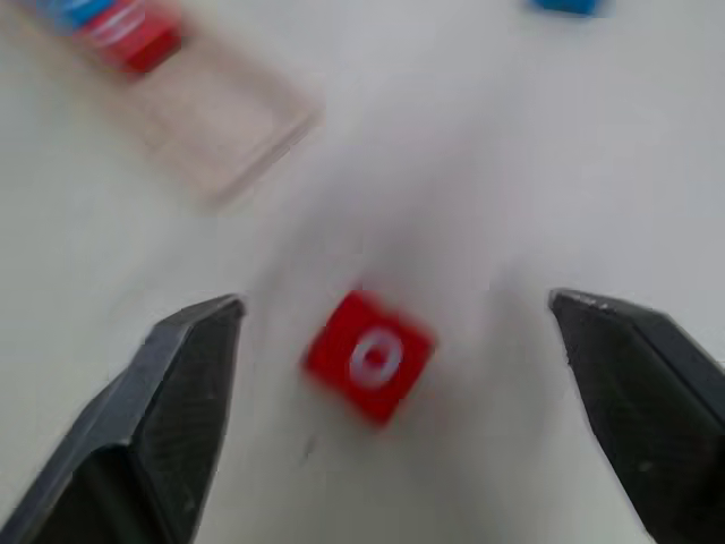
Checking: how far is pixel (x=418, y=357) from my camera right now? No need to be exact.
Answer: 12 centimeters
Checking: how far is pixel (x=493, y=349) from my camera right now? No need to be exact.
Answer: 12 centimeters
Checking: how far is pixel (x=682, y=384) from my camera right now? No need to be exact.
Answer: 6 centimeters
Checking: how far is pixel (x=352, y=414) from my camera right now? No need to be exact.
Answer: 12 centimeters
Checking: how far is pixel (x=154, y=99) from my camera right now? No need to be exact.
Answer: 17 centimeters
Checking: how far is pixel (x=206, y=231) from my camera right now? No need to be exact.
Answer: 15 centimeters
